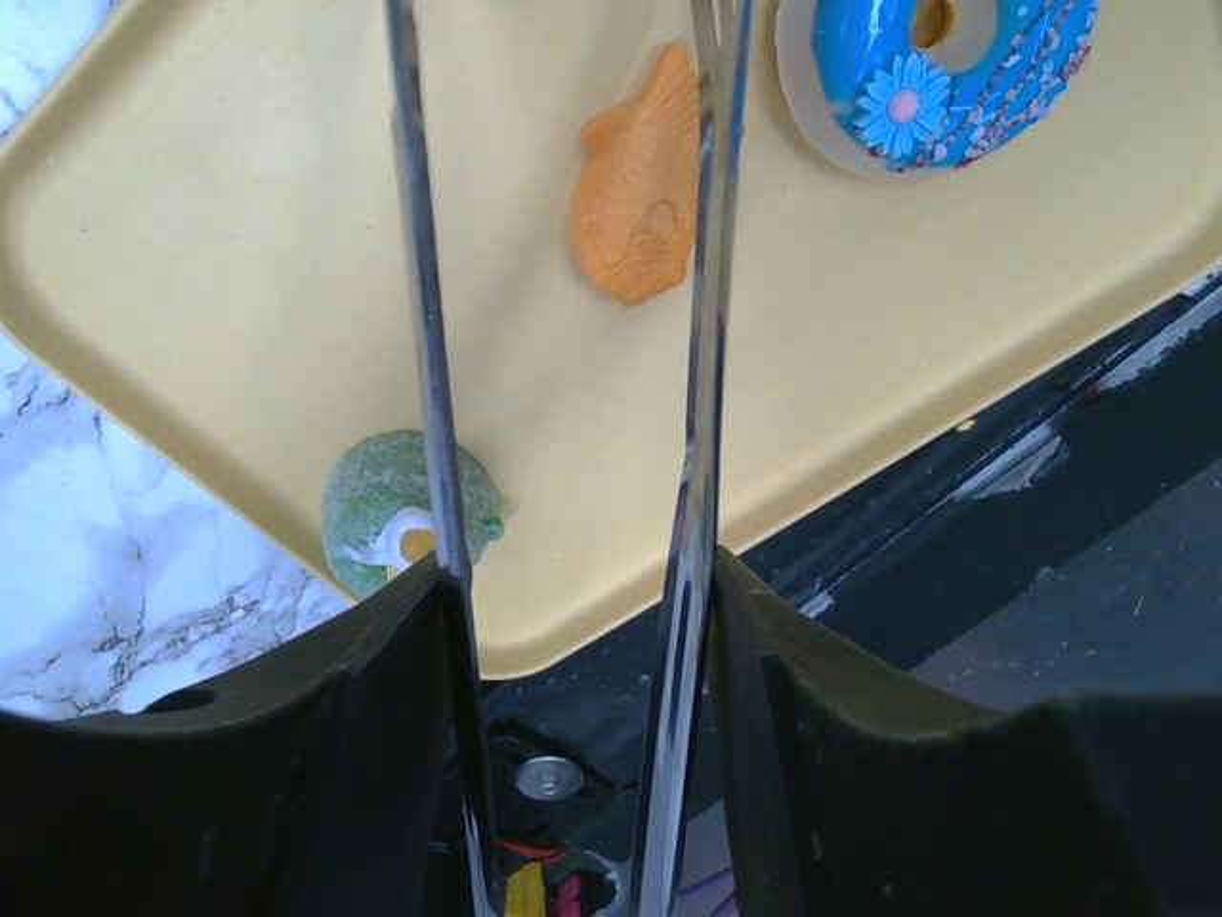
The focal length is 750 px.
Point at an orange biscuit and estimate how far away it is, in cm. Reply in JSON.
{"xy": [634, 195], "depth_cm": 18.9}
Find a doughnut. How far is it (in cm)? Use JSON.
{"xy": [902, 86], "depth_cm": 16.1}
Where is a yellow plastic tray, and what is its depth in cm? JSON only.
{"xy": [201, 253], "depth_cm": 20.5}
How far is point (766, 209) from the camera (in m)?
0.21
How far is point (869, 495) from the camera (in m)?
0.26
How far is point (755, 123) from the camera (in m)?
0.20
